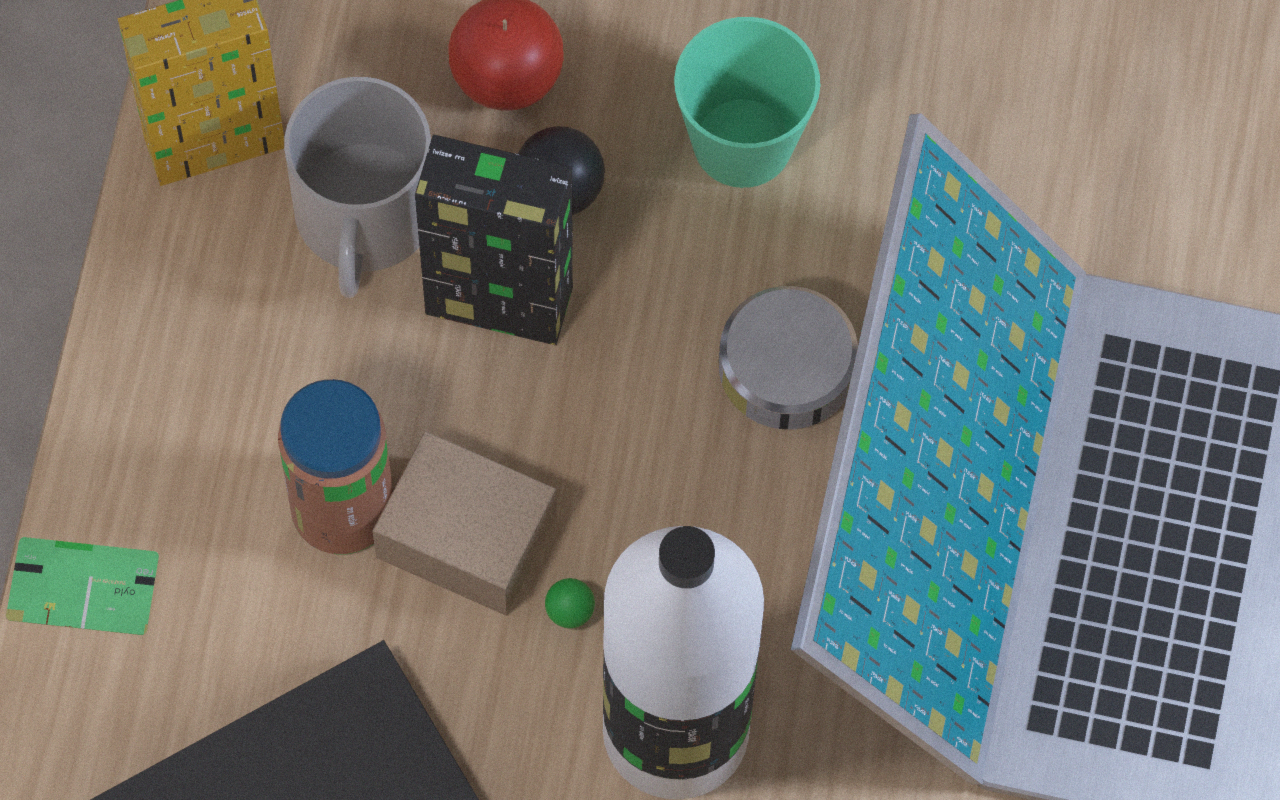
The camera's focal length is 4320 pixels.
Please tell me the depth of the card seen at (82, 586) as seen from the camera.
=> ~2.62 meters
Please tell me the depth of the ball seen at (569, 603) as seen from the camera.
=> ~2.59 meters
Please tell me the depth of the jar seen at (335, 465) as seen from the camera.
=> ~2.50 meters
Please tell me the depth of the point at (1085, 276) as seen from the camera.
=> ~2.69 meters
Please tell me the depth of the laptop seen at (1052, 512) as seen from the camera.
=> ~2.64 meters
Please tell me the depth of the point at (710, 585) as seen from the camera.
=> ~2.33 meters
